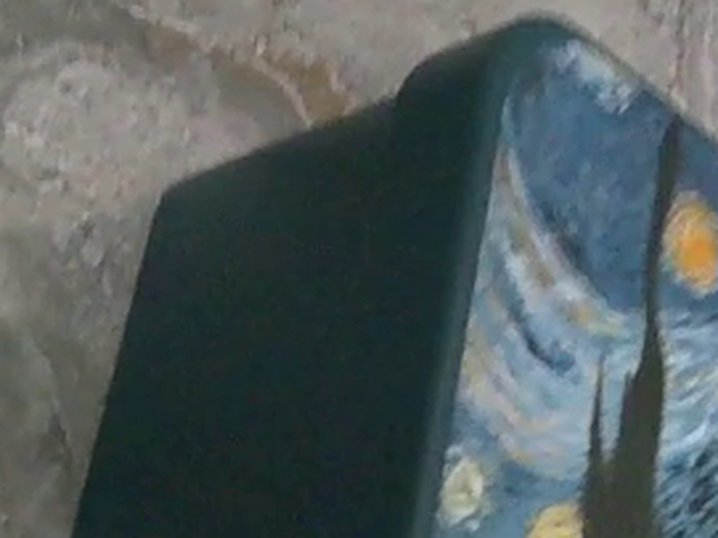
- Tell me how far into the scene the spot at (86, 449) sits, measured from the camera.
- 15.6 cm
- Which is farther out, the box at (239, 499) or the spot at (112, 494)?
- The spot at (112, 494)
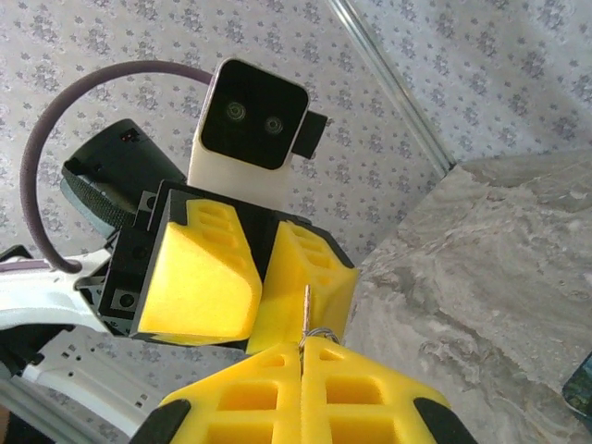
- Tell me how far into the scene the key at (305, 310) sits, measured from the camera.
- 10.3 cm
- Which is farther out, the spot at (404, 65) or the spot at (519, 400)?
- The spot at (404, 65)
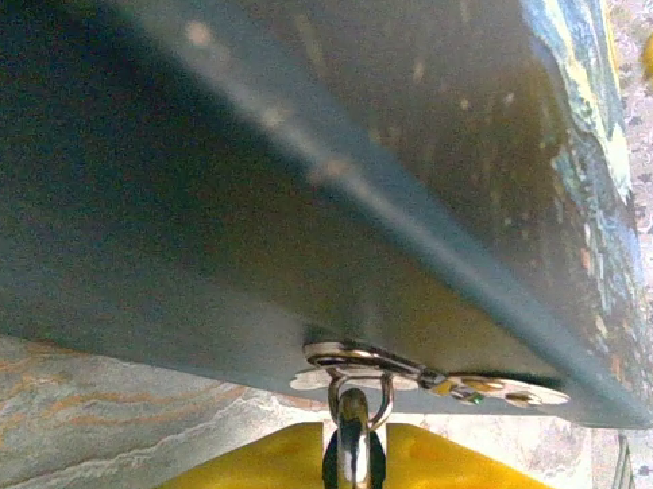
- Tell me how far into the scene the padlock at (358, 472) sits, measured from the camera.
- 6.9 cm
- Which is farther out, the spot at (302, 457) or the spot at (254, 410)?
- The spot at (254, 410)
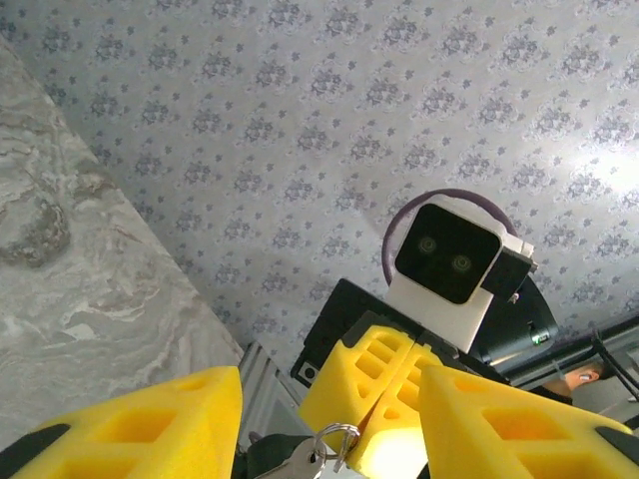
- Tell me how far into the scene the spot at (278, 247) sits, measured from the camera.
- 69.0 cm
- Which is farther out, the spot at (499, 40) or the spot at (352, 355)?
- The spot at (499, 40)
